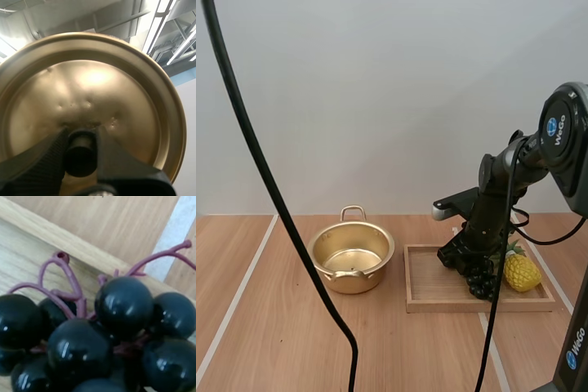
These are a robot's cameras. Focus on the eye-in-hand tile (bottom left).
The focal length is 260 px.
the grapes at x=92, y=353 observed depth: 76 millimetres
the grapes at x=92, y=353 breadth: 19 millimetres
